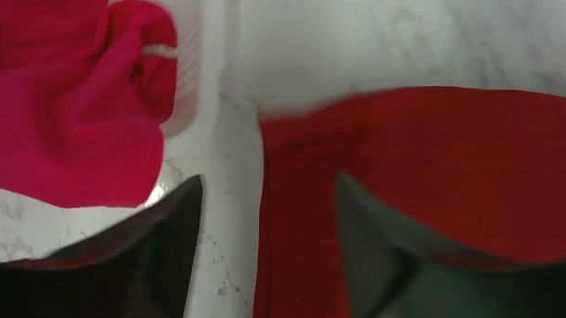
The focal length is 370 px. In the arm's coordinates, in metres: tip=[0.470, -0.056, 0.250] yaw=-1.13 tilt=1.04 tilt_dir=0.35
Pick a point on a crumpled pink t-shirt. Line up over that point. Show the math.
Crumpled pink t-shirt: pixel (51, 117)
Spot straight below the gripper: (235, 190)
Error right in the picture ≈ -0.120 m
Error up in the picture ≈ 0.042 m
Picture right, in the arm's axes = (cos(yaw), sin(yaw)) = (cos(-1.13), sin(-1.13)) = (0.427, -0.904)
Picture up, in the arm's axes = (-sin(yaw), cos(yaw)) = (0.904, 0.427)
Move = error right × picture right + error up × picture up = -0.120 × (0.427, -0.904) + 0.042 × (0.904, 0.427) = (-0.013, 0.126) m
Target = tip + move = (0.470, -0.056) + (-0.013, 0.126) = (0.457, 0.070) m
Length of the move = √((-0.013)² + 0.126²) = 0.127 m
Already lined up (within 0.02 m)? 0.127 ≥ 0.02, so no
